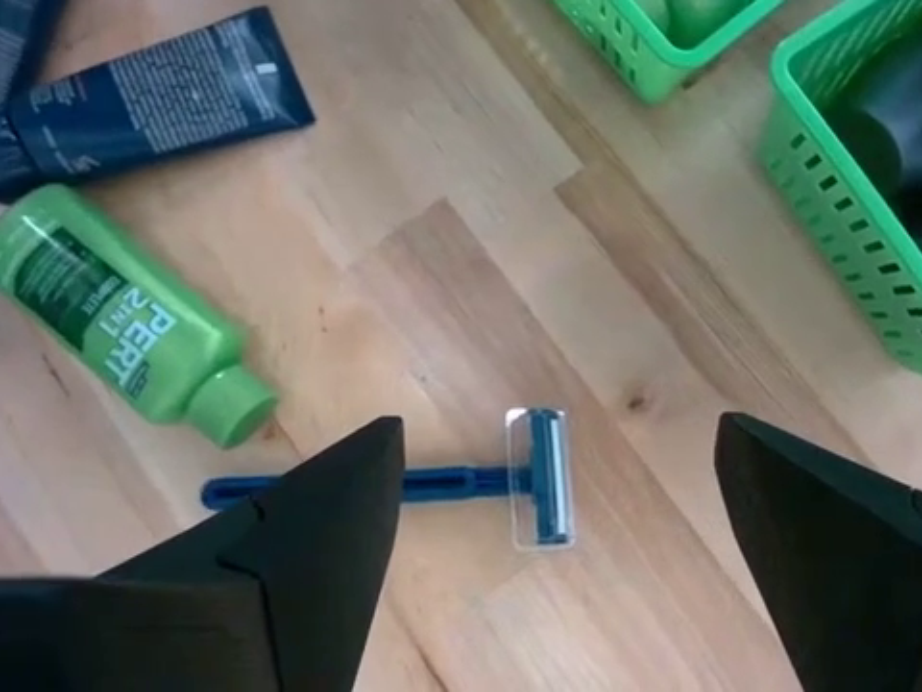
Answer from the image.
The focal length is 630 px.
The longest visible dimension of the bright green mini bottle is 0.098 m.
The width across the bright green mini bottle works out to 0.035 m.
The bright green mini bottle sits 0.183 m from the camera.
